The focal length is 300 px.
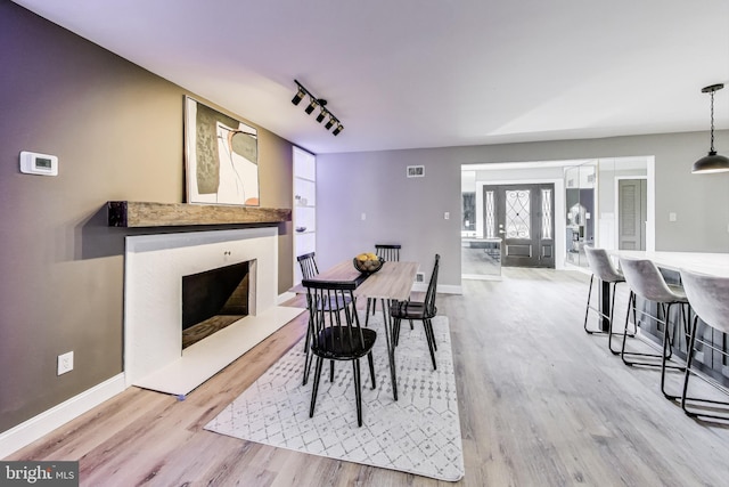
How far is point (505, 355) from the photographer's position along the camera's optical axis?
2736 mm

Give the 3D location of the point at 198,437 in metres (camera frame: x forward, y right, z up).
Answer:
(1.73, -0.95, -1.11)

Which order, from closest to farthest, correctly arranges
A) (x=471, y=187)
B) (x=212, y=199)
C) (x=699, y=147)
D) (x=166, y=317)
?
(x=166, y=317), (x=212, y=199), (x=699, y=147), (x=471, y=187)

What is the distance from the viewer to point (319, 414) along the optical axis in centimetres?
191

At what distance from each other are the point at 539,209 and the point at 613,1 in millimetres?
6056

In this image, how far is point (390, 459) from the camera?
1.55 meters

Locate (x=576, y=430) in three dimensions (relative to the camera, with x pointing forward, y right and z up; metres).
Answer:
(1.76, 1.24, -1.09)

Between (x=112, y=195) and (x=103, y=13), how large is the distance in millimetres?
1095

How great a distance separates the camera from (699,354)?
2305 mm

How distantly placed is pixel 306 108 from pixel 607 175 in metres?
6.40

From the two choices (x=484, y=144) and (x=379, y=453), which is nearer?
(x=379, y=453)

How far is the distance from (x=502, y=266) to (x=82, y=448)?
24.8 feet

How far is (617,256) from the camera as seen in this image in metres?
2.79

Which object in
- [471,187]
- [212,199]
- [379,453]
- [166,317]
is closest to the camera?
[379,453]

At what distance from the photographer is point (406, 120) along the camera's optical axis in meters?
3.63

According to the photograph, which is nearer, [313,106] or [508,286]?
[313,106]

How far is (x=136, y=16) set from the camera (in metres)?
1.77

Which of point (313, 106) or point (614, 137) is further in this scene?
point (614, 137)

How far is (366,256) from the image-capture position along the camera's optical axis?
2738mm

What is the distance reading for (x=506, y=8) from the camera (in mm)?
1714

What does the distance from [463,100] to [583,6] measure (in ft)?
4.46

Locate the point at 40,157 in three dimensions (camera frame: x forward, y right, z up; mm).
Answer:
(1734, -1860, 490)

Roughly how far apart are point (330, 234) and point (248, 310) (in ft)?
6.97
